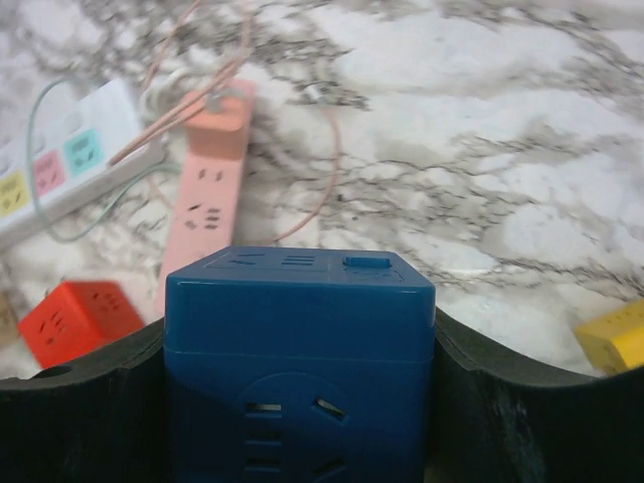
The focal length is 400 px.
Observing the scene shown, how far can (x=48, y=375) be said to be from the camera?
7.0 cm

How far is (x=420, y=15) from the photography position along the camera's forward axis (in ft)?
1.09

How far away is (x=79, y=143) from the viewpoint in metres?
0.35

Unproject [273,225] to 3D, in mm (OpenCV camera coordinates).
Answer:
(-44, -15, 342)

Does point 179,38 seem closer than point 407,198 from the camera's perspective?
No

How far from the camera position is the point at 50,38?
0.41 meters

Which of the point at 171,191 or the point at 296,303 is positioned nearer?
the point at 296,303

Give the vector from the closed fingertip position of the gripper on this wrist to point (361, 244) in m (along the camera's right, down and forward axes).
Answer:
(0.036, -0.019, 0.176)

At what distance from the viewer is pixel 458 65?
0.32 metres

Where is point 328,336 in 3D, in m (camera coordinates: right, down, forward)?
(0.001, 0.020, 0.085)

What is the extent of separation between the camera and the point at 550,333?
0.956 ft

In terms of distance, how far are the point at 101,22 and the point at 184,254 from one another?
29.1cm

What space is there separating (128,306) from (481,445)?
1.161 feet

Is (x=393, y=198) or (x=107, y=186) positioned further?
(x=107, y=186)

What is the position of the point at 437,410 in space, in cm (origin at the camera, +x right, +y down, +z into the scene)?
(2.6, 3.8, 9.1)

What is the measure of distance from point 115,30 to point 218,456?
0.44m

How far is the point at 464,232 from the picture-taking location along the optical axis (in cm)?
31.0

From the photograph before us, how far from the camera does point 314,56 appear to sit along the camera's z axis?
349mm

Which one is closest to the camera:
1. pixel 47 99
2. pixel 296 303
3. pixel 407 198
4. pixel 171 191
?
pixel 296 303

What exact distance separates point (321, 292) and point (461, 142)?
0.898 ft

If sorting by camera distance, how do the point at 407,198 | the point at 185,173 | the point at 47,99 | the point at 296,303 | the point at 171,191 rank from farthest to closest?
the point at 47,99 > the point at 171,191 > the point at 407,198 > the point at 185,173 > the point at 296,303

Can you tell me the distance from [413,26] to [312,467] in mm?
349

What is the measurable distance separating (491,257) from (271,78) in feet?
0.80

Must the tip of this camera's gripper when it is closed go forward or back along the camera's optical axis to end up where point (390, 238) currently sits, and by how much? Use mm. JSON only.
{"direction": "forward", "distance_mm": 172}

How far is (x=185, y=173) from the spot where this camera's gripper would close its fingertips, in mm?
193

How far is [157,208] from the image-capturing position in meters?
0.36

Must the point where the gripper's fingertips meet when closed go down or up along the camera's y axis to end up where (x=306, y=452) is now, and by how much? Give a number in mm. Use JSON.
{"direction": "down", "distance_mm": 27}
